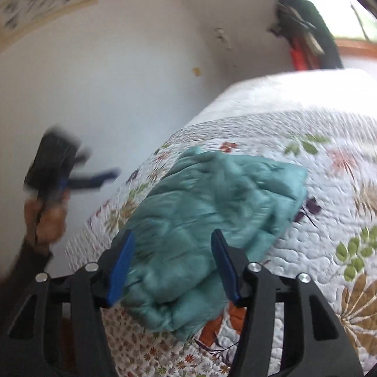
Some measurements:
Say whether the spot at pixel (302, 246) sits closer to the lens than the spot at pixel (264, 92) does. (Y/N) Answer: Y
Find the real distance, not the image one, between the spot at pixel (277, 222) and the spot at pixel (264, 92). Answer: 30.3 inches
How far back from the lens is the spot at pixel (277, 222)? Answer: 8.4 inches
